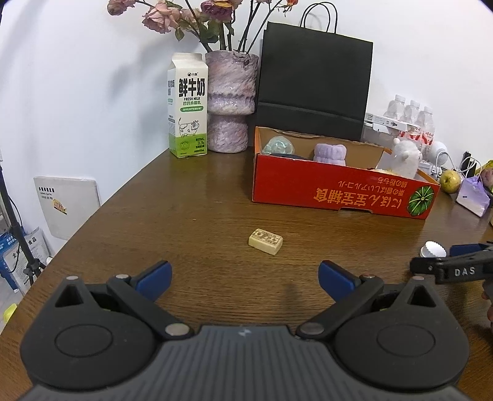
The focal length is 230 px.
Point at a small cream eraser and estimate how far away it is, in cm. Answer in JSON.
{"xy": [262, 240], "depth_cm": 23.3}
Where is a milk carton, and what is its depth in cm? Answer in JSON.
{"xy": [187, 71], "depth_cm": 39.5}
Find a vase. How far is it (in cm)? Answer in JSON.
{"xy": [231, 70], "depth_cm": 42.3}
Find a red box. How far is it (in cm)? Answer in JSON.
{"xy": [281, 180], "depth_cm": 30.1}
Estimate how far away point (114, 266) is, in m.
0.19
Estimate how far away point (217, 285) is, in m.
0.19
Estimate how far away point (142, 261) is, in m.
0.21
